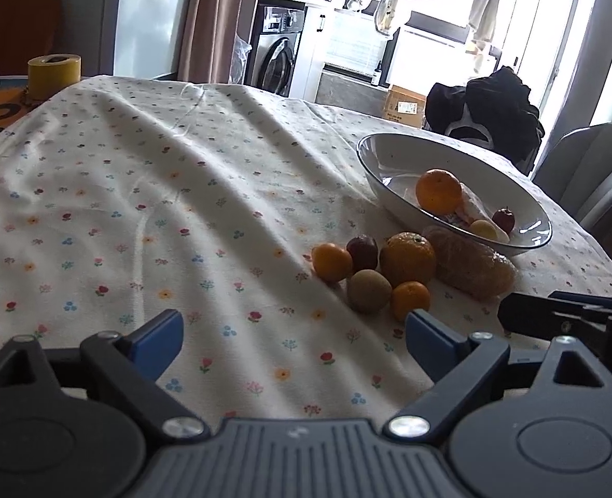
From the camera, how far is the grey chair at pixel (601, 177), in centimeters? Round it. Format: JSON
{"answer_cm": 83}
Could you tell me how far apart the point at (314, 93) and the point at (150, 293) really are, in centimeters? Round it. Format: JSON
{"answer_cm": 271}
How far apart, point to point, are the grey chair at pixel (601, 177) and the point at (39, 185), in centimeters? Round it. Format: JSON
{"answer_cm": 120}
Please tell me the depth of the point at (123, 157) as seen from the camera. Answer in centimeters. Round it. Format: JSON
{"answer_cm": 31}
